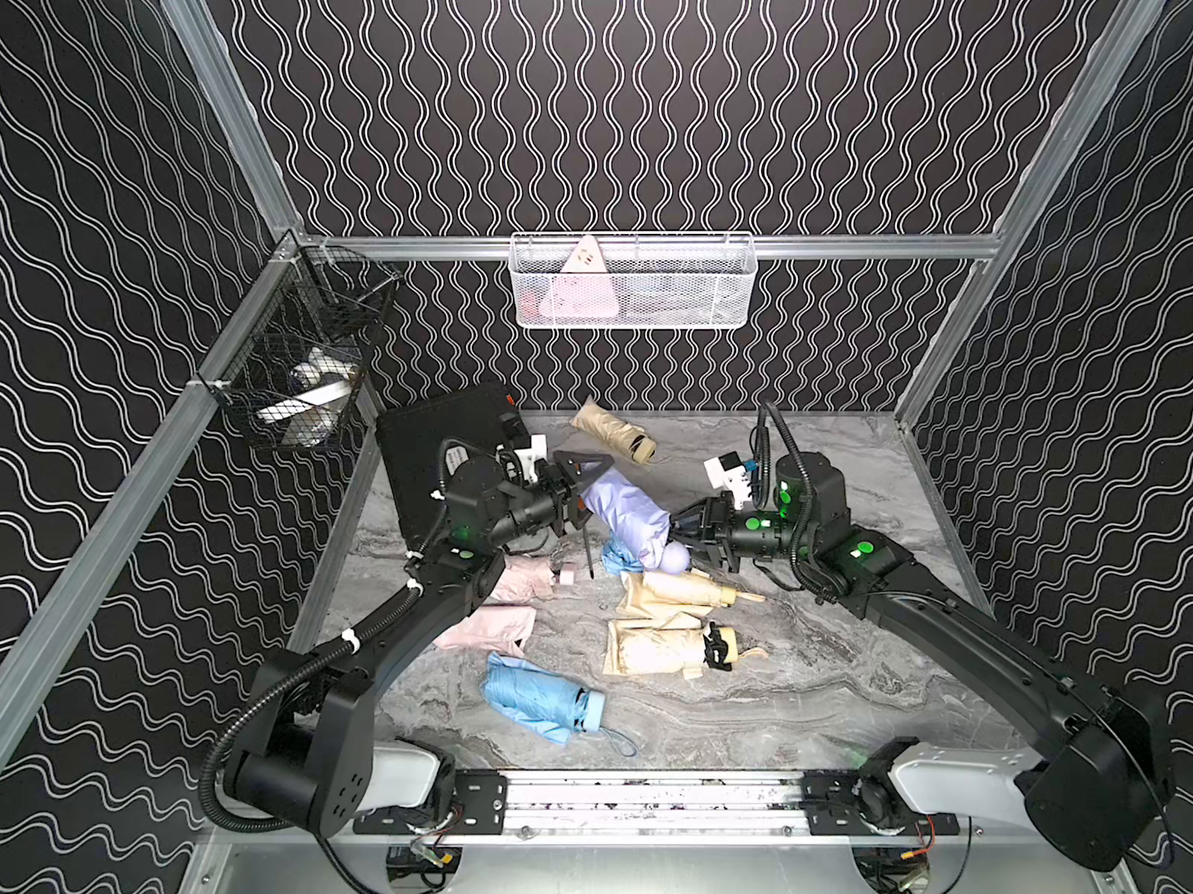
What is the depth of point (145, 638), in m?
0.651
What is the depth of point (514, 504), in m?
0.694
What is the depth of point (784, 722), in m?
0.831
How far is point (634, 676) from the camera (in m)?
0.869
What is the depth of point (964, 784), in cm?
54.8
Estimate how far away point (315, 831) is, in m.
0.416
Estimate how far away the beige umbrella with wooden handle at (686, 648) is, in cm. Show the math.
Edges: (686, 618), (686, 679)
True span ~ 9.3 cm
Apparent span = 679 - 618 = 61 px
Focal length ~ 560 px
Distance from the camera = focal length * true span / apparent span = 560 * 9.3 / 61 = 85.4 cm
